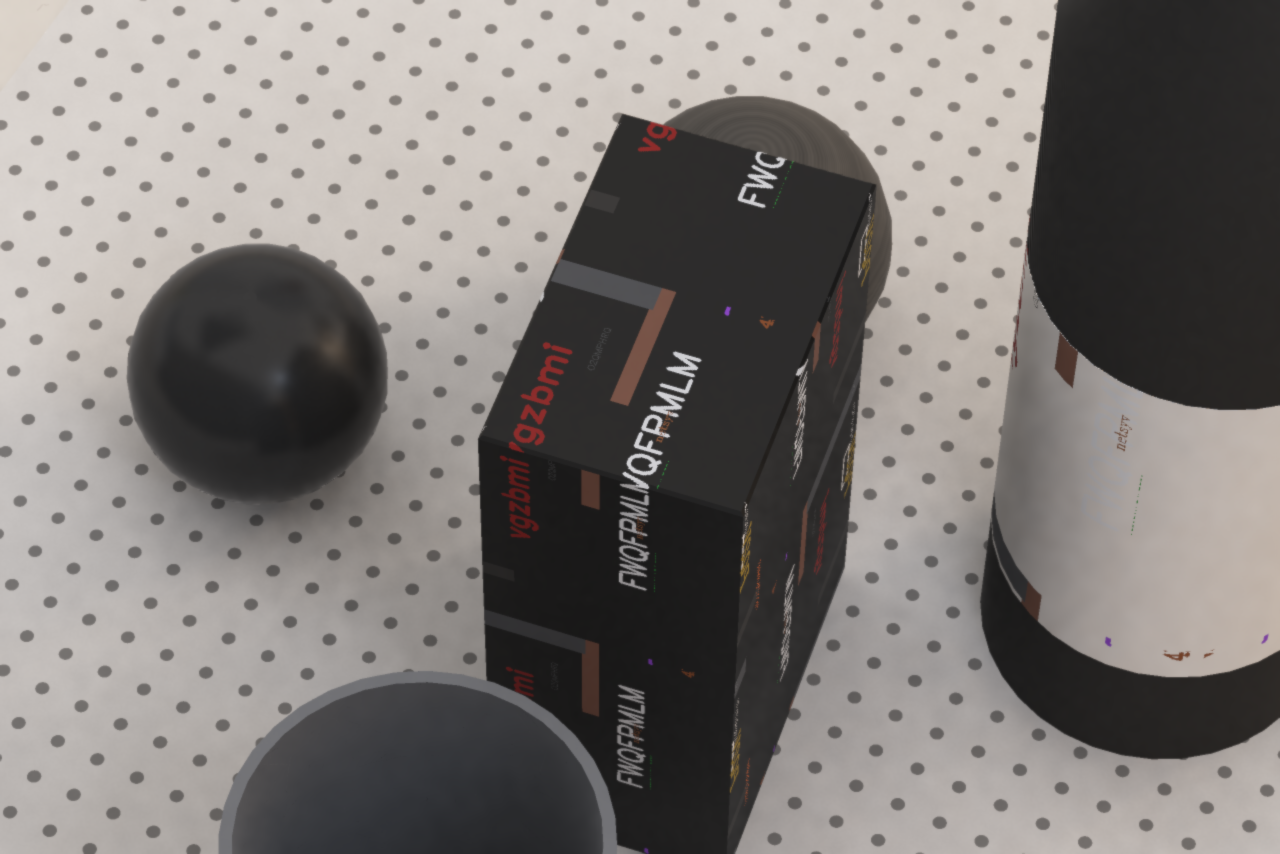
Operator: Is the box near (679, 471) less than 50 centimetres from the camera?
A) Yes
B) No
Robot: B
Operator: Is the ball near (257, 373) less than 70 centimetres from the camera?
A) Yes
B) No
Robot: B
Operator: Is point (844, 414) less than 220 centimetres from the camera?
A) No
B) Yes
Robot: B
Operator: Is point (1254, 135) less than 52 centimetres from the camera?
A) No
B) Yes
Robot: A
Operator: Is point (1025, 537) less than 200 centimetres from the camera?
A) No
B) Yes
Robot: B
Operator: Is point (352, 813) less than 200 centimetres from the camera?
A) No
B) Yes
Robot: B
